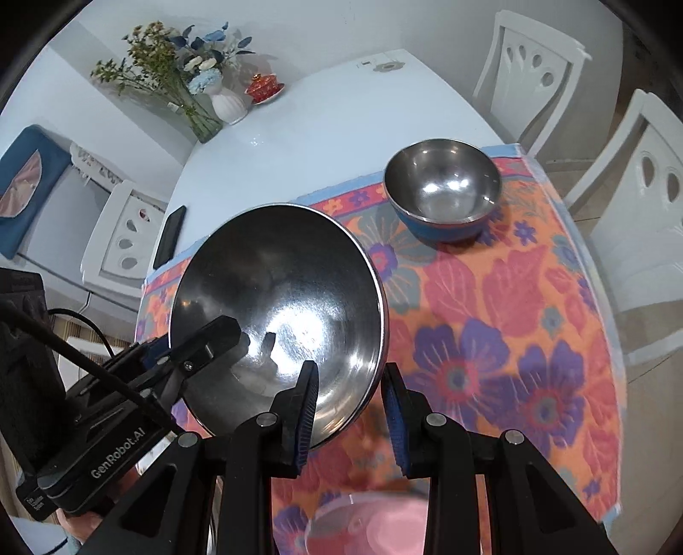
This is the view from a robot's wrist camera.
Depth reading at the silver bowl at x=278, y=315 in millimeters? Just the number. 164
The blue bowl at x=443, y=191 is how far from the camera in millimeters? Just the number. 259
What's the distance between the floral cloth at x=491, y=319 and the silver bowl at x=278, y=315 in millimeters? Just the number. 191
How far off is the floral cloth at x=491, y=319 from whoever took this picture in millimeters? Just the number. 223
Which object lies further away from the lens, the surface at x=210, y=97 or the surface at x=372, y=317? surface at x=210, y=97
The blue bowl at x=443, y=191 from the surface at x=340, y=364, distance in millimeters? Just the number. 225
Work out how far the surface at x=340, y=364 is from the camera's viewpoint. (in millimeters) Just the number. 148
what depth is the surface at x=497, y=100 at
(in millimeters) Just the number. 480
